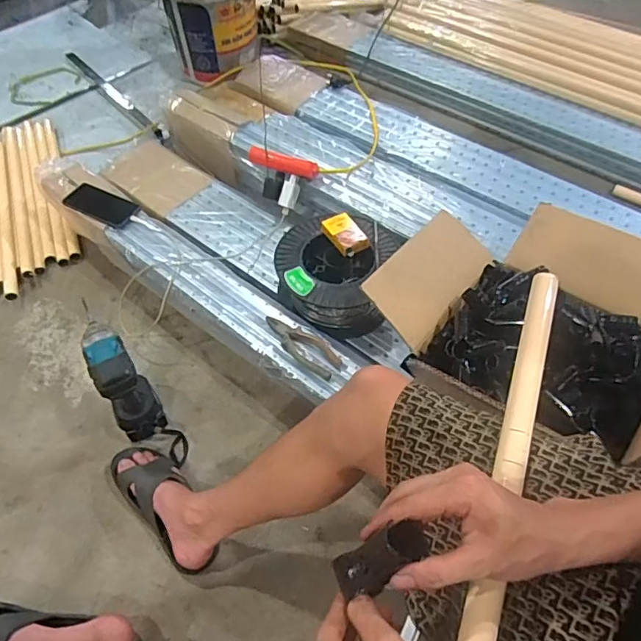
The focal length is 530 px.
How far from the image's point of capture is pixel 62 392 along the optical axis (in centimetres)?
105.0

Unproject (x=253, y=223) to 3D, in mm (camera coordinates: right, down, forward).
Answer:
(-151, -220, 1204)

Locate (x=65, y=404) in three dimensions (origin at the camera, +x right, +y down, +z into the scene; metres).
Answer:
(-0.503, 0.166, 1.042)

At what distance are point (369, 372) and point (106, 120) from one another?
1.354m

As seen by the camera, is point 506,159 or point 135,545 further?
point 506,159

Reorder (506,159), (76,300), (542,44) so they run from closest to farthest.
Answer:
(76,300)
(506,159)
(542,44)

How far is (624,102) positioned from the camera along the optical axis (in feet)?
4.666

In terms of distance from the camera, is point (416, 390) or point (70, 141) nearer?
point (416, 390)

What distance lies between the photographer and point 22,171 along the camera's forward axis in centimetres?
139.0

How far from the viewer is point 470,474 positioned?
0.393 m

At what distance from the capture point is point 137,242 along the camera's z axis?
1.076 m

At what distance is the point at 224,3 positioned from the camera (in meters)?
1.449

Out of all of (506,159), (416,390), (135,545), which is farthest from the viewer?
(506,159)

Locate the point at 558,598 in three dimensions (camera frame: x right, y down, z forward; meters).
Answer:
(0.183, 0.215, 0.408)

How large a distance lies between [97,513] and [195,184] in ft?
2.503

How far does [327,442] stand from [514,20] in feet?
4.930

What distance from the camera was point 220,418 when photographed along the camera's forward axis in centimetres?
101.6

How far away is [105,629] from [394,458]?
532 millimetres

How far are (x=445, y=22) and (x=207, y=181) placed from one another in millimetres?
896

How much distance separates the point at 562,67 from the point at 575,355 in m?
1.061

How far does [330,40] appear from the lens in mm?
1677

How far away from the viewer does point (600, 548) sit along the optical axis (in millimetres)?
377
